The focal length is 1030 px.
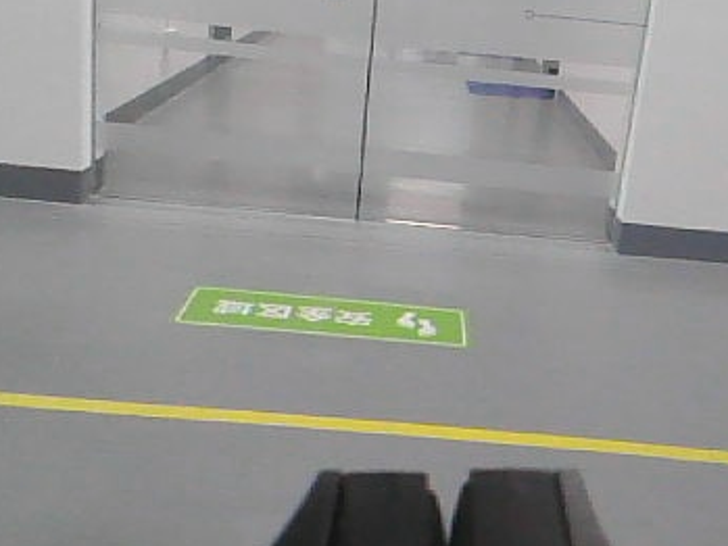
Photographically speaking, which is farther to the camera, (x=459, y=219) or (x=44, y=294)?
(x=459, y=219)

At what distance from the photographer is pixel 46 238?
10.571ft

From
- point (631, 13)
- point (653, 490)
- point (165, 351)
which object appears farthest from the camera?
point (631, 13)

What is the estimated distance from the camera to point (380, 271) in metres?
3.129

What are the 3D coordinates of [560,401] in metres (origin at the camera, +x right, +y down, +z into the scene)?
(0.452, 0.296, 2.353)

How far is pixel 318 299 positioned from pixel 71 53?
128.6 cm

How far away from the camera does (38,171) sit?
357.2cm

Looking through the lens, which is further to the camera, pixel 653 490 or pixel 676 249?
pixel 676 249

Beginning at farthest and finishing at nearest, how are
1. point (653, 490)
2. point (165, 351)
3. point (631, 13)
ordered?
point (631, 13), point (165, 351), point (653, 490)

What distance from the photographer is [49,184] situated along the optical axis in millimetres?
3583

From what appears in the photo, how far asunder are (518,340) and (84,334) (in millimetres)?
1087

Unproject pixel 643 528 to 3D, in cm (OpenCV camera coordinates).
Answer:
(51.4, 47.0, 188.1)

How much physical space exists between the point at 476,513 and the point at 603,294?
305.7cm

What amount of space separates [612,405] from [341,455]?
695 millimetres

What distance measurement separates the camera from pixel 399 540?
11.2 cm

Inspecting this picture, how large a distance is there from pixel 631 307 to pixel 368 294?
30.69 inches

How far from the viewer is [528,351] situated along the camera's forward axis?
262.8 cm

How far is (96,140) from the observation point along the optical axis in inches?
141.97

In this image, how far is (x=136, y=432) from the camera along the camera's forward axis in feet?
6.861

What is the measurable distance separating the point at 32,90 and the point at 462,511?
3.607m

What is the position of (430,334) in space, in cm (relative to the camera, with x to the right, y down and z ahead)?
(17.6, 16.1, 269.1)

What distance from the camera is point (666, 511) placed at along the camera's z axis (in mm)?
1934
